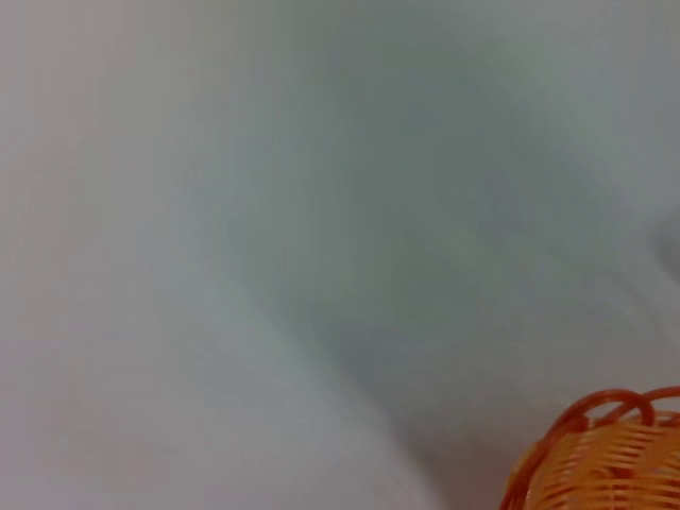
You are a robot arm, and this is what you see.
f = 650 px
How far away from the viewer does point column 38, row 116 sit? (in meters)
0.267 m.

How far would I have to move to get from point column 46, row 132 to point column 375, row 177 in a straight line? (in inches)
5.4 in.

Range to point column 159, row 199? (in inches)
10.3 in.

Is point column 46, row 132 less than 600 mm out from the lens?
Yes.

